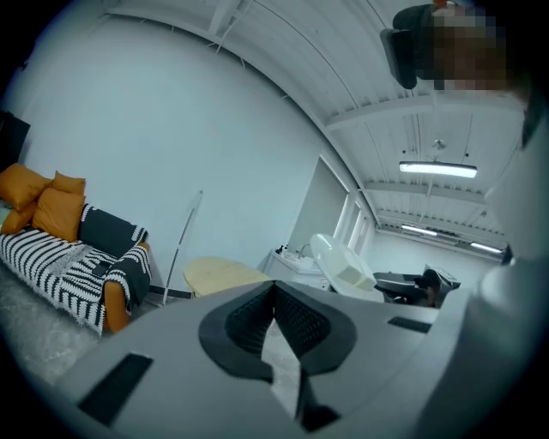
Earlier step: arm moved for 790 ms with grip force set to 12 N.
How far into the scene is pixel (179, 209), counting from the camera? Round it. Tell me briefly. It's 99 cm away.
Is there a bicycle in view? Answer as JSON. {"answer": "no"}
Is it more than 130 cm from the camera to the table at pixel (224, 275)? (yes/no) No.
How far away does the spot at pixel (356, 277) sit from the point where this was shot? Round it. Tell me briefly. 16 cm.
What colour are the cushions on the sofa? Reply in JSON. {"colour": "orange"}
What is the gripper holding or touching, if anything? The gripper doesn't appear to be holding any object.
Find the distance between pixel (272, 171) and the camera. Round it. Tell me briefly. 146 cm or so.
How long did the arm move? 790 ms
